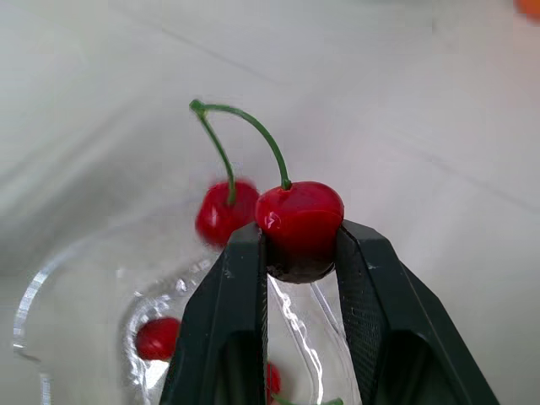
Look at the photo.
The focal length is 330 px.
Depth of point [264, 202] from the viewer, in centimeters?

Close to 9.2 centimeters.

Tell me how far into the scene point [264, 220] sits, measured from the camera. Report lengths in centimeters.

8.9 centimeters.

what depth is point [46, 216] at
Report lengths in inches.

I'd say 11.5 inches.

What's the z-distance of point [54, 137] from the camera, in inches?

Roughly 13.5 inches from the viewpoint.

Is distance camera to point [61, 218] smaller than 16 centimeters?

Nope.

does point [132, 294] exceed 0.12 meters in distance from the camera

Yep.

